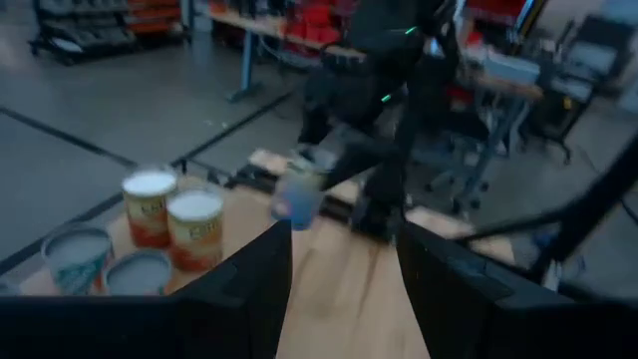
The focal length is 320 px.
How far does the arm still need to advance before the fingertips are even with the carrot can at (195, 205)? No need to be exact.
10 in
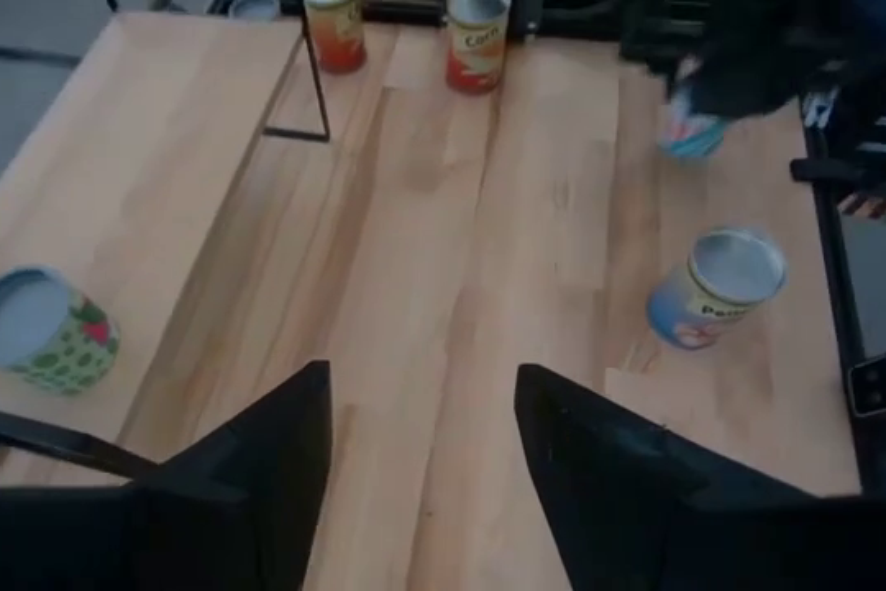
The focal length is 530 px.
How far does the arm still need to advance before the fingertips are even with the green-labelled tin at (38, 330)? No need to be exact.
7 in
